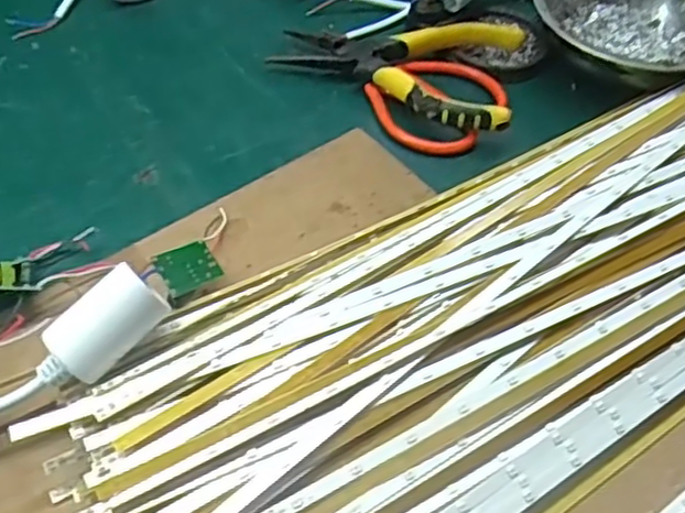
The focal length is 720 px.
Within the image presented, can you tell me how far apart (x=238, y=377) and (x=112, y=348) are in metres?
0.049

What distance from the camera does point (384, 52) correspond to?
442 millimetres

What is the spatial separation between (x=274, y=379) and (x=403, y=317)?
61 mm

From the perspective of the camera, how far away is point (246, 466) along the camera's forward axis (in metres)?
0.266

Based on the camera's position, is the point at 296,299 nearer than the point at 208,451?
No

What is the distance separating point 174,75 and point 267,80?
0.057 metres

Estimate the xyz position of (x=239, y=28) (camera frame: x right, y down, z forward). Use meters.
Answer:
(-0.067, -0.150, 0.474)

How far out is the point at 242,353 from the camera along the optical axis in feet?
0.949

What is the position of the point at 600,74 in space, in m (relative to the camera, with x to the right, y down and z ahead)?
(0.159, -0.112, 0.447)

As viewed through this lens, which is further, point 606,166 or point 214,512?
point 606,166

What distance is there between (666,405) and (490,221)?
0.110 metres

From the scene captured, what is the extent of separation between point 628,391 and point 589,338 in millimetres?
27

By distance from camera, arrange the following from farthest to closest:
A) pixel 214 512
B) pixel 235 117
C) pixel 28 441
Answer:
pixel 235 117 → pixel 28 441 → pixel 214 512

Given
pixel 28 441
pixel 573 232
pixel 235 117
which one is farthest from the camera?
pixel 235 117

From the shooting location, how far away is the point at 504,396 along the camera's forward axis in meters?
0.296

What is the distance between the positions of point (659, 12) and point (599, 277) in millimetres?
246

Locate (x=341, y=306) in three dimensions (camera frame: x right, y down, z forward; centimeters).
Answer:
(0.0, 2.1, 30.7)

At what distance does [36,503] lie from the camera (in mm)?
283

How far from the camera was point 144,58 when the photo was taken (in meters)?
0.450

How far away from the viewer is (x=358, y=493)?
270mm

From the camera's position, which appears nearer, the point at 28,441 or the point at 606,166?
the point at 28,441

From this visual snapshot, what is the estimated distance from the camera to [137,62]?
44.7 centimetres

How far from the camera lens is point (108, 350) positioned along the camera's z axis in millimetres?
278
